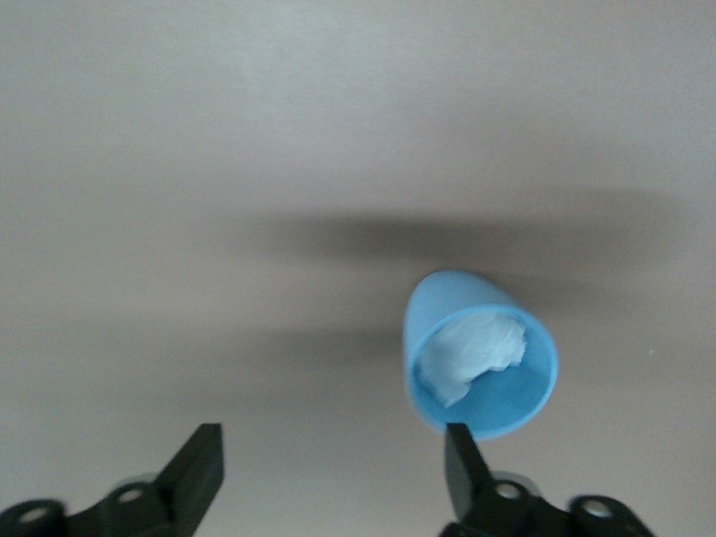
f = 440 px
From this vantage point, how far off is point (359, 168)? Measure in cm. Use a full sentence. In camera coordinates, point (359, 168) has a depth of 29.2 centimetres.
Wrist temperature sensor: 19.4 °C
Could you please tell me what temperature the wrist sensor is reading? The wrist temperature sensor is reading 19.4 °C.
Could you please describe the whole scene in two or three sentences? A light blue cup with a crumpled white, tissue-like item inside it is on a plain, pale greyish surface. Two black gripper fingers reach in from the bottom edge of the photo, spread apart. Soft, blurry shadows fall across the surface around the cup.
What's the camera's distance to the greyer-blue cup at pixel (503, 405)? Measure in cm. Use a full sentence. Seen from the camera, the greyer-blue cup at pixel (503, 405) lies at a depth of 25.6 centimetres.
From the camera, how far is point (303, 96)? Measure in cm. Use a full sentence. Along the camera's viewing axis, point (303, 96) is 27.7 centimetres out.
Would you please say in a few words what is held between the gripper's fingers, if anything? Nothing; the fingers are open.
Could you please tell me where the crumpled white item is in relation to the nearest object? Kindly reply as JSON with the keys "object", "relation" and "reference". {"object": "crumpled white item", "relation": "in", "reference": "blue cup"}
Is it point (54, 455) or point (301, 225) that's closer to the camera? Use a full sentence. Of point (54, 455) and point (301, 225), the lower depth value goes to point (301, 225).
